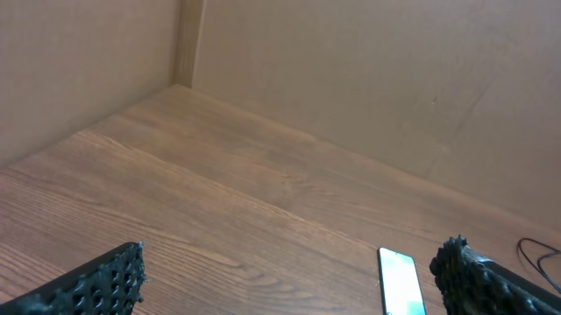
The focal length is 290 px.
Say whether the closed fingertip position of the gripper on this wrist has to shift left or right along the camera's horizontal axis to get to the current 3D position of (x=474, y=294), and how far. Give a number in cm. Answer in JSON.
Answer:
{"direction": "right", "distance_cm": 5.5}

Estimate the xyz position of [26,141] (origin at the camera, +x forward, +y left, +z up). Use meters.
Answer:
(0.548, 0.495, 0.033)

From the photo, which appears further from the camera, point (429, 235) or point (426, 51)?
point (426, 51)

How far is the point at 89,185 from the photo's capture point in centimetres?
52.1

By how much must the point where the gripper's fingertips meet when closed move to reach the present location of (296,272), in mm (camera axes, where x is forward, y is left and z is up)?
(398, -27, -165)

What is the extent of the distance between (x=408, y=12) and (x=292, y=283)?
682 millimetres

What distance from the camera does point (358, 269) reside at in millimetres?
535

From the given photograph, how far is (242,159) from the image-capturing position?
0.710 m

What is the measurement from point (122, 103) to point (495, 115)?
1.008m

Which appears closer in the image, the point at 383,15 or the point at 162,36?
the point at 383,15

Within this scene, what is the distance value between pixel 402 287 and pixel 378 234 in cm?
12.7

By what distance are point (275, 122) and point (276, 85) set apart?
0.383 feet

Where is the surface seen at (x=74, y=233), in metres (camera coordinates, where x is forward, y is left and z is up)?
(0.442, 0.323, -0.118)

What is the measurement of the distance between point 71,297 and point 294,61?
0.831 m

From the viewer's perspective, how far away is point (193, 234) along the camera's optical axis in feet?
1.638

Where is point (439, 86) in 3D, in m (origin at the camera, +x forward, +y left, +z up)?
(0.761, -0.425, 0.194)

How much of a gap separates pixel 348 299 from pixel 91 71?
0.709 meters

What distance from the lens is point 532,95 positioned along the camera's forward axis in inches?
28.20

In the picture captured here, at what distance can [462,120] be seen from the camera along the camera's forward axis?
78.6 cm

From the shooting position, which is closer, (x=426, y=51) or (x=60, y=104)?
(x=60, y=104)

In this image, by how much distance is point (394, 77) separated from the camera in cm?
77.9

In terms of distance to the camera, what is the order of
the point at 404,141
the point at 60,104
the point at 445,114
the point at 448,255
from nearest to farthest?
the point at 448,255, the point at 60,104, the point at 445,114, the point at 404,141

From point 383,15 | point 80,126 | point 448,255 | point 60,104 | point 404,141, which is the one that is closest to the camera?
point 448,255

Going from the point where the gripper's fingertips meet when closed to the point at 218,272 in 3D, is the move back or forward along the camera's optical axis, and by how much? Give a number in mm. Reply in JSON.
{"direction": "forward", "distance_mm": 358}

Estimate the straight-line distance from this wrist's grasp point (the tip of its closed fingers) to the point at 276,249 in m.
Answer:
0.445

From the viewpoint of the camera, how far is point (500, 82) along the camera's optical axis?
0.720 metres

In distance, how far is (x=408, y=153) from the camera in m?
0.871
